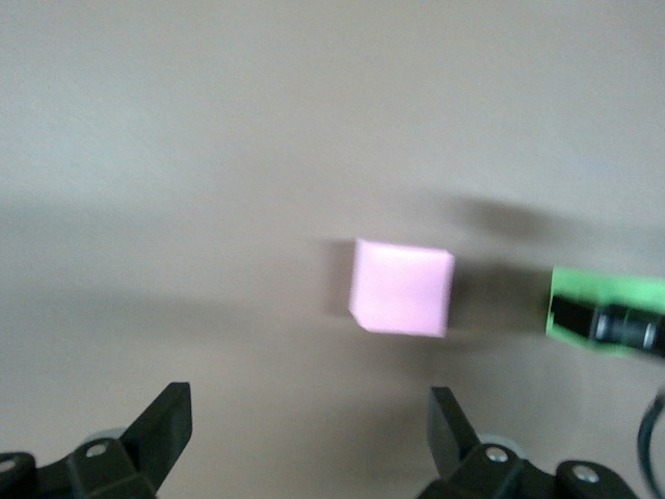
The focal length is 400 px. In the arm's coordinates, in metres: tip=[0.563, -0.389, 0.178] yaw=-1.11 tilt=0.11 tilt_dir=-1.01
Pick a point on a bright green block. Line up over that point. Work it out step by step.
Bright green block: pixel (642, 293)
Going straight down, the gripper lands at: (300, 310)
Offset right in the image ≈ 0.245 m
Offset up in the image ≈ 0.019 m
Image right, in the arm's axes = (cos(yaw), sin(yaw)) = (cos(-1.11), sin(-1.11)) = (0.445, -0.896)
Image up, in the arm's axes = (-sin(yaw), cos(yaw)) = (0.896, 0.445)
Move = offset right × image right + offset up × image up = 0.245 × (0.445, -0.896) + 0.019 × (0.896, 0.445) = (0.126, -0.211) m
Goal = tip + move = (0.563, -0.389) + (0.126, -0.211) = (0.689, -0.600) m
Length of the move = √(0.126² + (-0.211)²) = 0.246 m
Lined up to begin with (within 0.02 m)? 0.246 ≥ 0.02, so no
